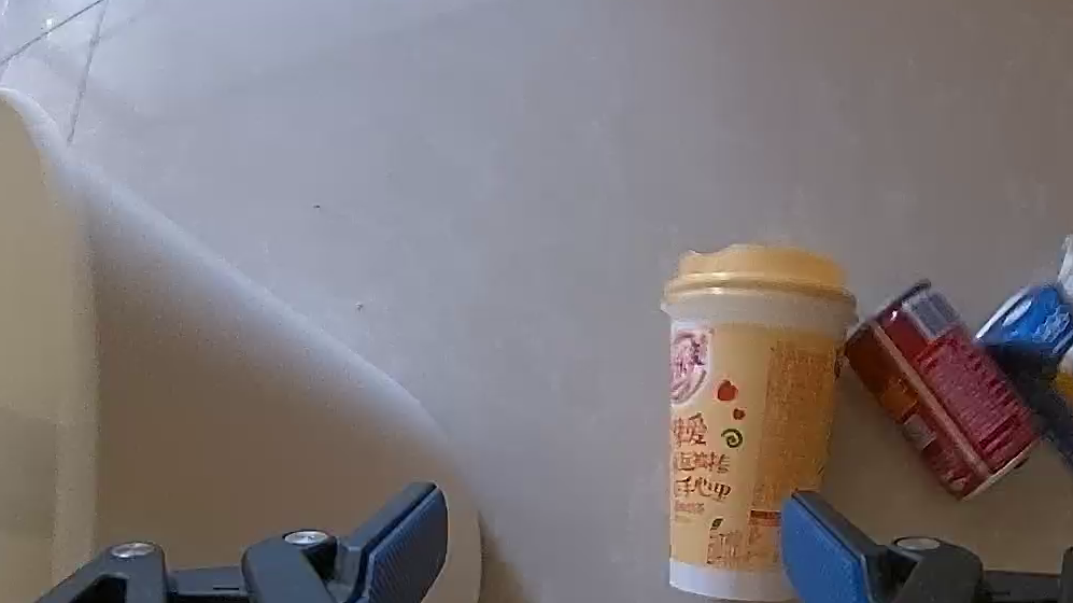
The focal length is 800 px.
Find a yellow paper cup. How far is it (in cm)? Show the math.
Position in the image: (760, 316)
Edges: (758, 246), (758, 600)
Size in pixels = 600 − 246 = 354 px
Real size ≈ 14.1 cm
Depth = focal length × real size / size in pixels = 800 × 14.1 / 354 = 31.9 cm
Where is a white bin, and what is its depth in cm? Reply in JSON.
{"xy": [72, 384], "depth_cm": 13.6}
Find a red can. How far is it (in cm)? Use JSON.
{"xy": [915, 354], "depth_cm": 31.6}
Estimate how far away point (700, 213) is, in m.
0.408
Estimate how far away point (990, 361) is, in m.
0.316
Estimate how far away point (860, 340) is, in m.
0.332
